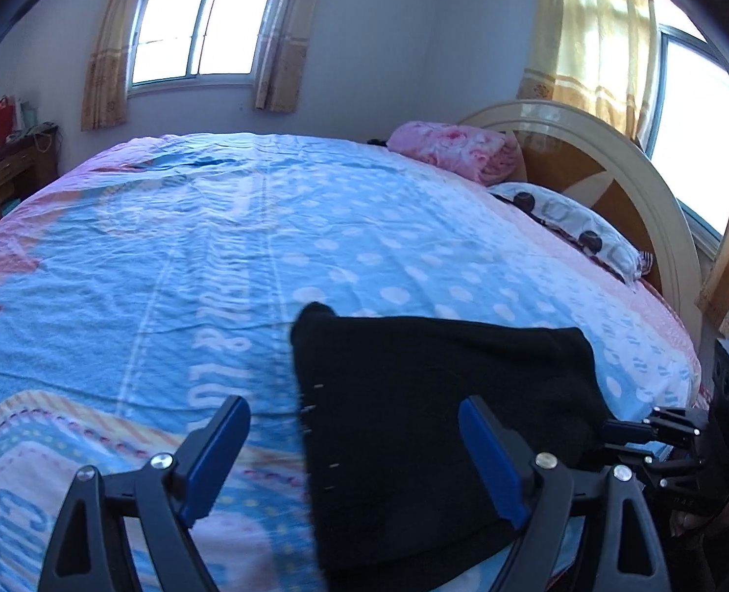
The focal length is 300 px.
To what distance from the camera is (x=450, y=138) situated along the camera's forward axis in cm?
117.0

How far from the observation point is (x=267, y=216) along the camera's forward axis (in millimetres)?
409

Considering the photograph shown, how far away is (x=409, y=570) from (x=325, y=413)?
94 millimetres

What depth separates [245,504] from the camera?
0.387 feet

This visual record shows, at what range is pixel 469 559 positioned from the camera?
0.103 metres

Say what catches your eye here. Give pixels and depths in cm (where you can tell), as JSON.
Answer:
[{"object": "dotted pillow", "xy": [572, 220], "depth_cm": 77.3}, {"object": "pink blanket", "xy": [455, 149], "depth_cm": 113.7}, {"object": "blue dotted bedspread", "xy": [215, 259], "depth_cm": 29.6}, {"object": "black pants", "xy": [435, 426], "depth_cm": 15.2}, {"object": "headboard", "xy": [646, 191]}]

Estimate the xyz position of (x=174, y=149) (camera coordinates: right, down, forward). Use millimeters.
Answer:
(-593, -484, 732)

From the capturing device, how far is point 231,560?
0.294 ft

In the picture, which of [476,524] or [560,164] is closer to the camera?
[476,524]

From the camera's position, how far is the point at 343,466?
0.125 meters

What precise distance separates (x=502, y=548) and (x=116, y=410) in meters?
0.246

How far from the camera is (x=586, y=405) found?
0.602ft

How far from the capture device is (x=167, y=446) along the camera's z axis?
127 mm

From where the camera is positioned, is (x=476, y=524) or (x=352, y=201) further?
(x=352, y=201)

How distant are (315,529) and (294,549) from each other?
0.023 m

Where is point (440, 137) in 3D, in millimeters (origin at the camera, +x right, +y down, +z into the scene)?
(343, -718, 1188)

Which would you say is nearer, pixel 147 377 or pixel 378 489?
pixel 378 489

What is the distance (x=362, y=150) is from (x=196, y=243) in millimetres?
993
